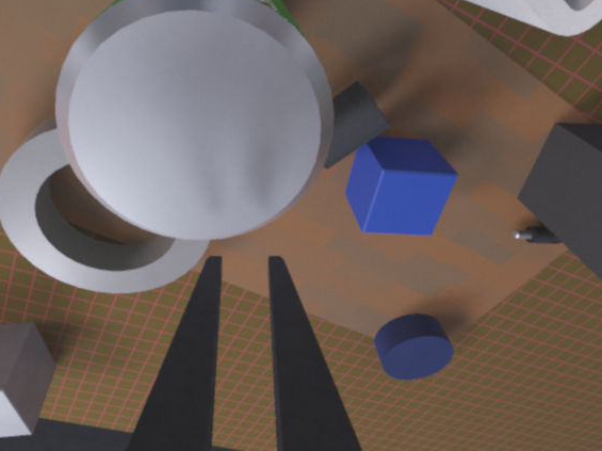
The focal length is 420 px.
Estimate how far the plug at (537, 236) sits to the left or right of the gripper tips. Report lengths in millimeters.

right: 189 mm

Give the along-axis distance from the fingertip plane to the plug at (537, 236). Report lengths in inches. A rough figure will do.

roughly 5 in

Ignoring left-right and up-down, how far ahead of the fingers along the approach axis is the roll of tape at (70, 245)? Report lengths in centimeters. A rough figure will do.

roughly 12 cm

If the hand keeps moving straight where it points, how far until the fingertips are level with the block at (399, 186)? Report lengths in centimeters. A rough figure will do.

roughly 10 cm

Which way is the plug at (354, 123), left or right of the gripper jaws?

right

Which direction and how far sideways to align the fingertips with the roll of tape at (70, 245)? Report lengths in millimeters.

left: 104 mm

